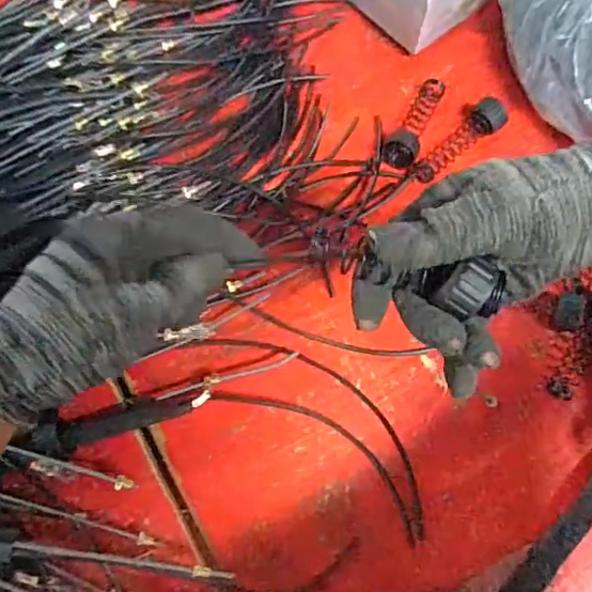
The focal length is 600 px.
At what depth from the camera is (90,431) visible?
474mm

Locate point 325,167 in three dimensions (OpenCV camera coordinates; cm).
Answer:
(2.8, -11.8, 54.8)

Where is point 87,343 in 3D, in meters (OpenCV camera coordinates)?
(-0.084, 0.019, 0.249)

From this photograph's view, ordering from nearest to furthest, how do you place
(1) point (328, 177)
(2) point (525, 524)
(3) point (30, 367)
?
1. (3) point (30, 367)
2. (2) point (525, 524)
3. (1) point (328, 177)

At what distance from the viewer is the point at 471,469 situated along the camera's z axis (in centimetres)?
46.5

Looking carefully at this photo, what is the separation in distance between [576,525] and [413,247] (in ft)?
1.051

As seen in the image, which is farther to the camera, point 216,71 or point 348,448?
point 216,71

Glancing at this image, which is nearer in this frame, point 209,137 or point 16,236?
point 16,236

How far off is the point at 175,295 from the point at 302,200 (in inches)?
10.99

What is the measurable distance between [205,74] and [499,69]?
28.5 centimetres

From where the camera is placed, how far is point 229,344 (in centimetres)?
49.8

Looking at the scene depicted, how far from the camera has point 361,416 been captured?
0.481m

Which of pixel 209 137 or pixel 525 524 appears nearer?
pixel 525 524

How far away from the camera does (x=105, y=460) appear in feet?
1.536

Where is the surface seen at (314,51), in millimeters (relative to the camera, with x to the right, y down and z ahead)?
(20, -241, 587)

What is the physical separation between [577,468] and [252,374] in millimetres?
268

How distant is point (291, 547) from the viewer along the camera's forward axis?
1.490ft

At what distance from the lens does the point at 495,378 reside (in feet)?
1.603

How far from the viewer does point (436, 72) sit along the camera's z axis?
22.60 inches

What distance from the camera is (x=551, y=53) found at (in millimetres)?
507

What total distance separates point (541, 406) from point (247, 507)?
248mm

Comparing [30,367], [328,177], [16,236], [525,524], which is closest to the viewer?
[30,367]

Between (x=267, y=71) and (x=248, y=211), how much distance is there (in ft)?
0.503
